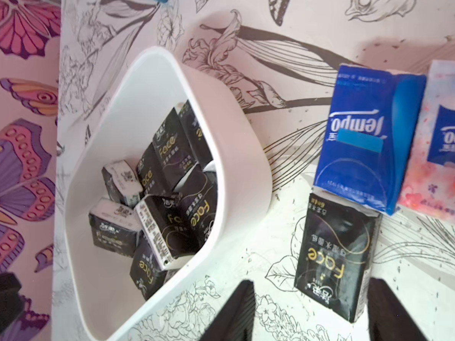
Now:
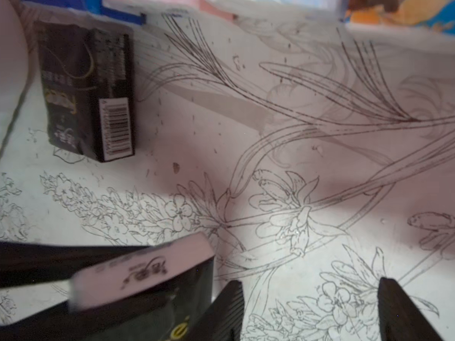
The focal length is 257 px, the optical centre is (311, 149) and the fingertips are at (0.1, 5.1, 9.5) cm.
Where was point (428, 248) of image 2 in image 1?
out of view
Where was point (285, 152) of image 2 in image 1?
out of view
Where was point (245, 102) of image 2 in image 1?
out of view
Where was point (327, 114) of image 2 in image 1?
out of view
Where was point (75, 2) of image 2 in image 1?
[376, 205]
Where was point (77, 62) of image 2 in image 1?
[355, 241]
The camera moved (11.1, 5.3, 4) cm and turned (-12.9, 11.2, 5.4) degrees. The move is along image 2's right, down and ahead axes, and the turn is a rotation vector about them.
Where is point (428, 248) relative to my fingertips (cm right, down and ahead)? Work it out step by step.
Same point in image 1: out of view, so can't triangulate
Depth by eye ≈ 11.0 cm
Right of the camera ≈ 5.0 cm
Down from the camera ≈ 4.0 cm
Offset = (right, down, depth) − fingertips = (5.0, 4.0, 11.0) − (0.1, 5.1, 9.5) = (4.9, -1.1, 1.5) cm
Between the fingers? no
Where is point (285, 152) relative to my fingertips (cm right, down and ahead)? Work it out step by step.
Same point in image 1: out of view, so can't triangulate
Depth by eye ≈ 12.4 cm
Right of the camera = (x − centre x) × depth / focal length = (285 − 311) × 12.4 / 257 = -1.3 cm
Down from the camera = (y − centre y) × depth / focal length = (152 − 149) × 12.4 / 257 = 0.1 cm
Offset = (right, down, depth) − fingertips = (-1.3, 0.1, 12.4) − (0.1, 5.1, 9.5) = (-1.4, -5.0, 2.9) cm
Between the fingers? no
